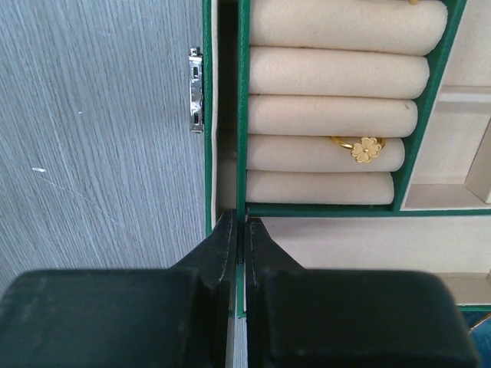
How wide is the rolls, for grasping purposes?
Answer: 1.5 centimetres
how long the rolls is?
a) 7.1 centimetres b) 3.5 centimetres c) 5.0 centimetres
Answer: a
What's the distance from my viewpoint to the box?
a) 11.6 centimetres b) 6.4 centimetres
Answer: a
